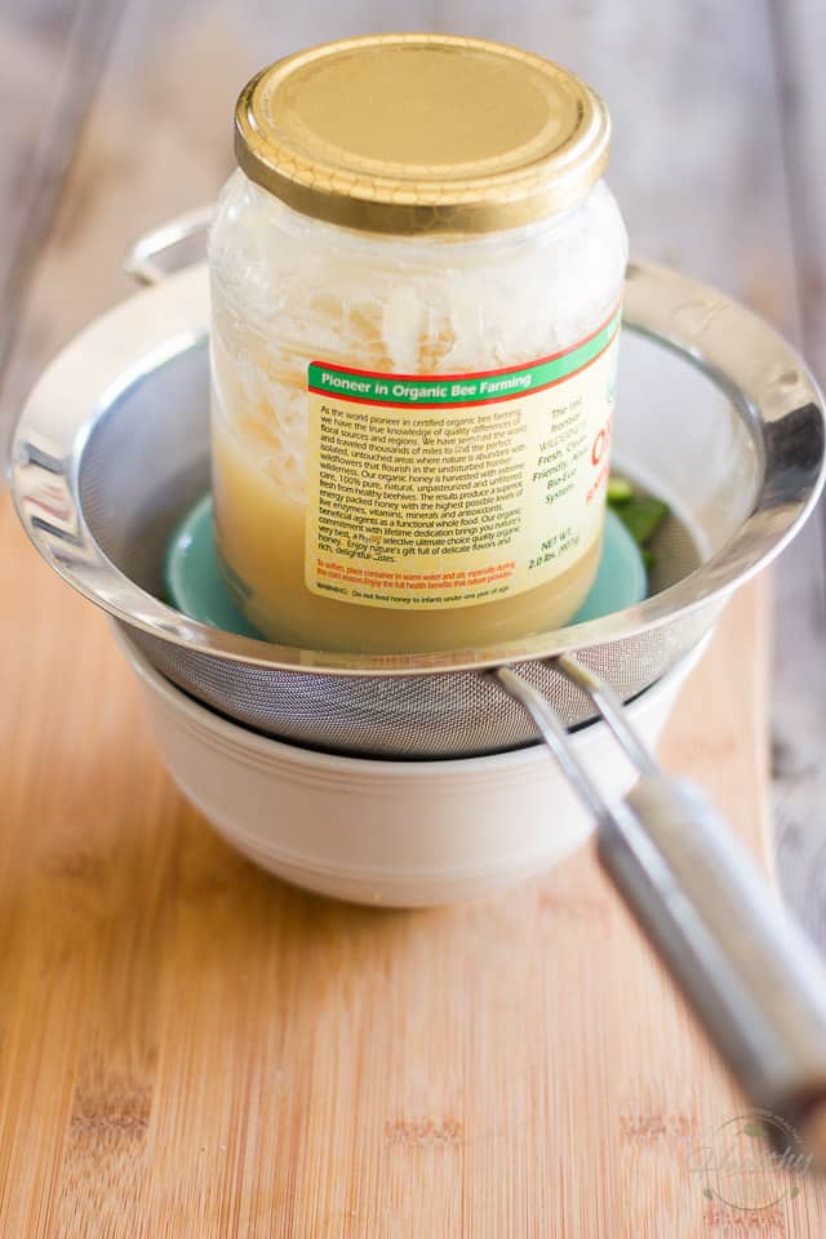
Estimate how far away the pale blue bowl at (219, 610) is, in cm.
62.5
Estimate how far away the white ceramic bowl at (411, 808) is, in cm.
53.6
